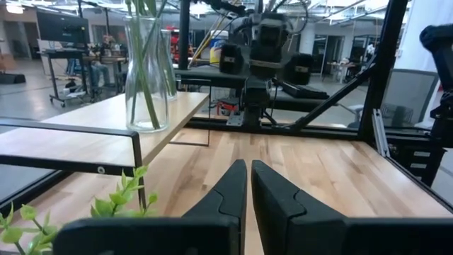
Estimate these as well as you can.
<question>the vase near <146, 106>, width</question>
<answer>4.6 cm</answer>
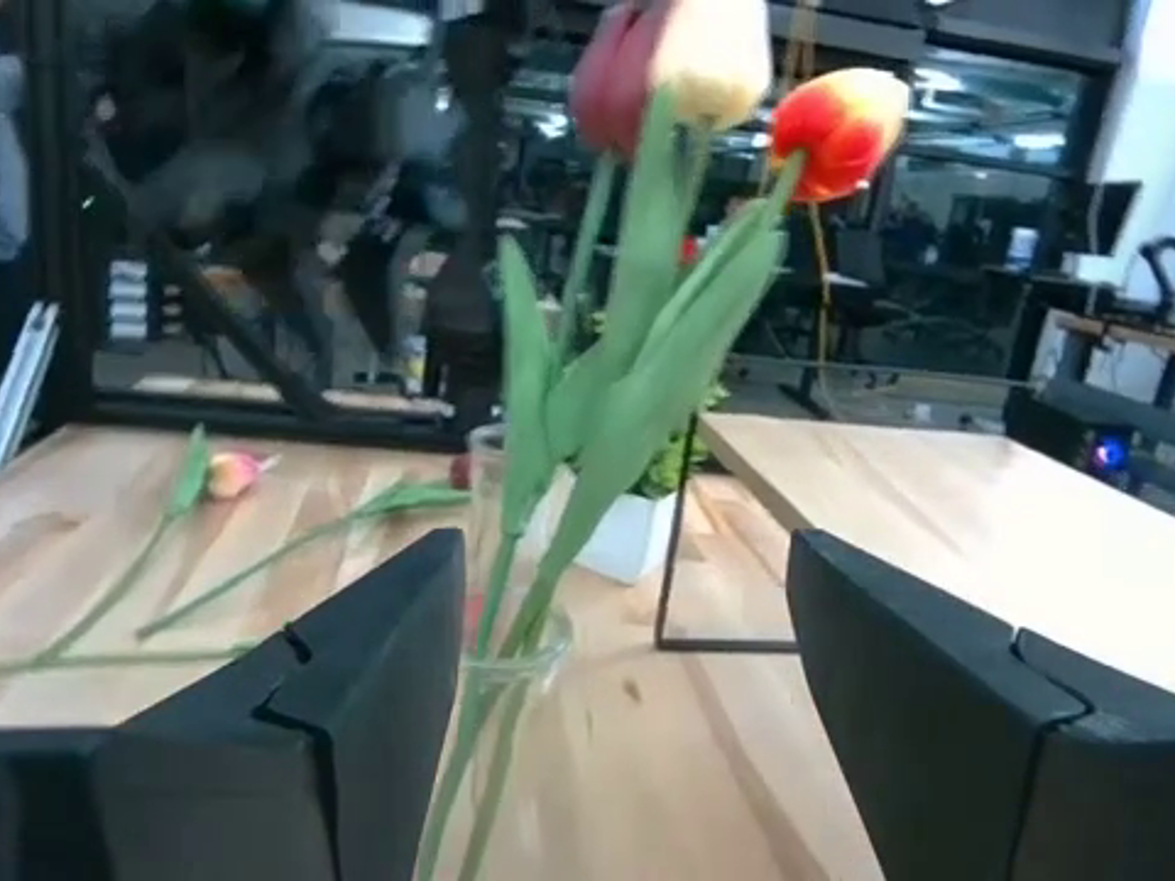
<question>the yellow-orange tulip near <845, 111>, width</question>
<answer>3.4 cm</answer>
